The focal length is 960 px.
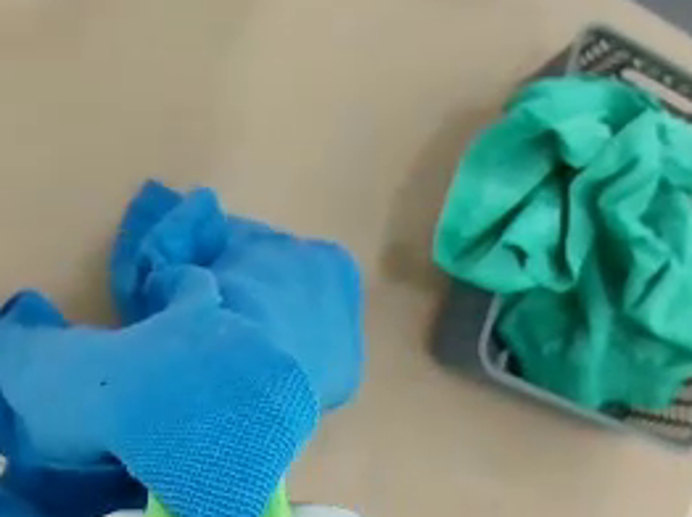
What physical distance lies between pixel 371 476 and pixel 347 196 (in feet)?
0.78

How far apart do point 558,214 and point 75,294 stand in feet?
1.25

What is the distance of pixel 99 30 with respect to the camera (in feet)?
2.51

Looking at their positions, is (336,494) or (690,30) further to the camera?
(690,30)

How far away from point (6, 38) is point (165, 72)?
13.6 centimetres

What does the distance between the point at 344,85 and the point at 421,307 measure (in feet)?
0.66

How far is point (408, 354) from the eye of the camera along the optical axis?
814 millimetres

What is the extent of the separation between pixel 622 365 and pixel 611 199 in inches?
5.70

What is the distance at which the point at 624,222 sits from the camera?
0.71m

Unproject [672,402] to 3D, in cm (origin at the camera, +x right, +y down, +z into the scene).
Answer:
(28.6, 12.4, 80.0)

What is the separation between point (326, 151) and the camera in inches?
31.89

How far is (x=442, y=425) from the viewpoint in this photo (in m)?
0.82

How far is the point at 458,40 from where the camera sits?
0.85 meters

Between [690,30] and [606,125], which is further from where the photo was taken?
[690,30]

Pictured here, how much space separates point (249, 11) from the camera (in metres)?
0.80

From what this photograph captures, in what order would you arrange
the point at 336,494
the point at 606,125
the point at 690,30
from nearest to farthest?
the point at 606,125 < the point at 336,494 < the point at 690,30

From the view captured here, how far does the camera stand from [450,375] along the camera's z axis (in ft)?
2.70

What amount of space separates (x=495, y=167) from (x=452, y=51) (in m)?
0.19

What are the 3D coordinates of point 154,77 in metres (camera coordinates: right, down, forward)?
(-0.157, -0.150, 0.774)

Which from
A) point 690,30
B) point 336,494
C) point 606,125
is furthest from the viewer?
point 690,30

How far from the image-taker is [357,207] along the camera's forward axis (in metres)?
0.81

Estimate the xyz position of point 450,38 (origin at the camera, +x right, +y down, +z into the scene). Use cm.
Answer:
(9.7, -19.9, 85.3)
